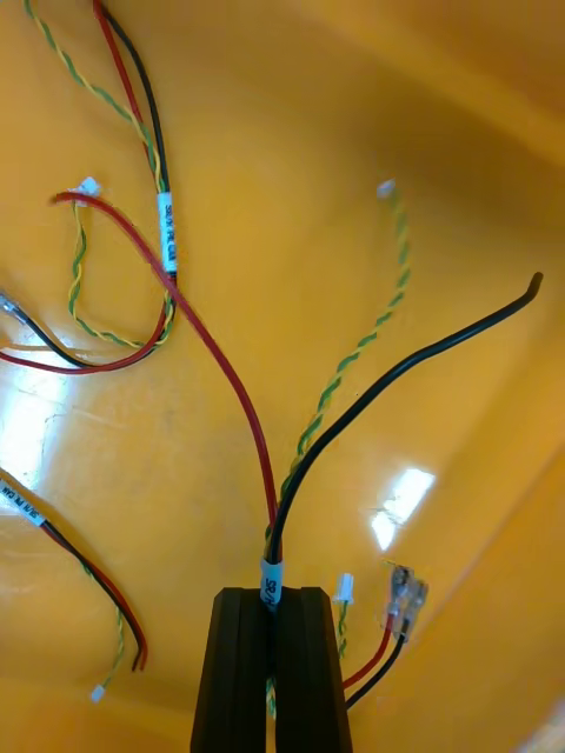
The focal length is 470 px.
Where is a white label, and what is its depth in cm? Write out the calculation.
Position in the image: (164, 202)
Opposite edges: (164, 193), (170, 274)
Size in the image = sqrt((170 - 164)^2 + (274 - 193)^2) = 81 px
Actual size: about 2.5 cm
Depth = focal length * actual size / size in the image = 470 * 2.5 / 81 = 14.5 cm
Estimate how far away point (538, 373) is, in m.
0.183
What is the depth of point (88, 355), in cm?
16.6
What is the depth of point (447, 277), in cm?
16.5
